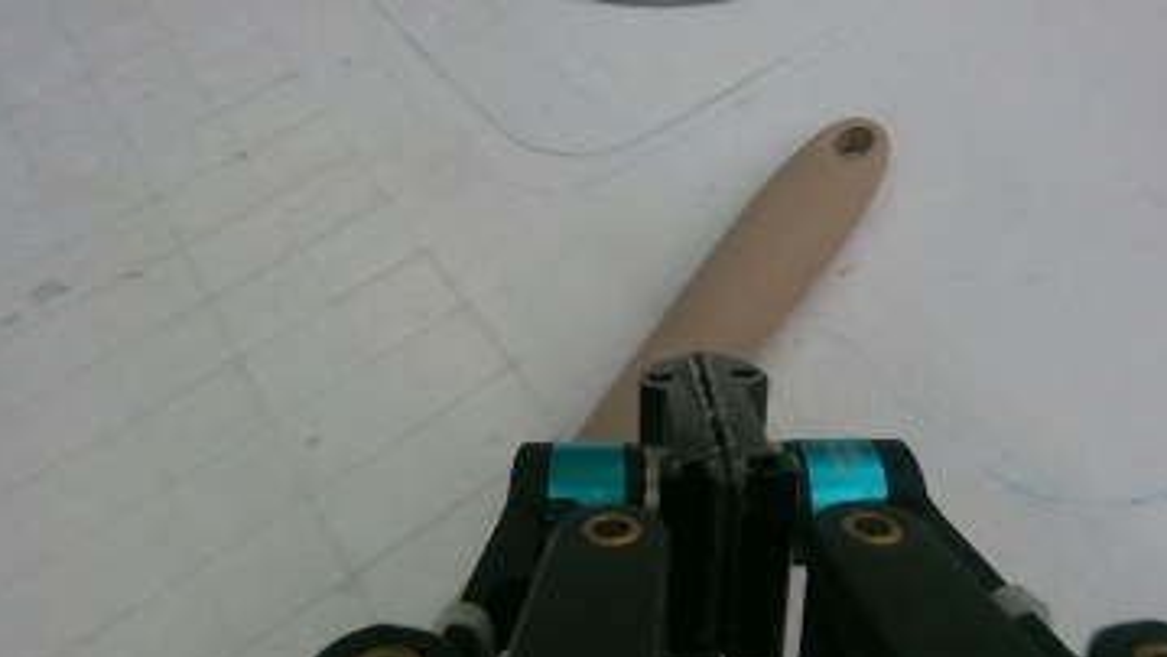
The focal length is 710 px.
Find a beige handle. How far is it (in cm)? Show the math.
Pixel: (768, 258)
Edge pixels: (703, 263), (778, 320)
Span in pixels = sqrt((778 - 703)^2 + (320 - 263)^2) = 94 px
True span: about 2.0 cm
Depth = focal length * true span / span in pixels = 710 * 2.0 / 94 = 15.1 cm
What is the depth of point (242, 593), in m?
0.131
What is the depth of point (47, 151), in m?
0.188
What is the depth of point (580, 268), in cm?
15.9
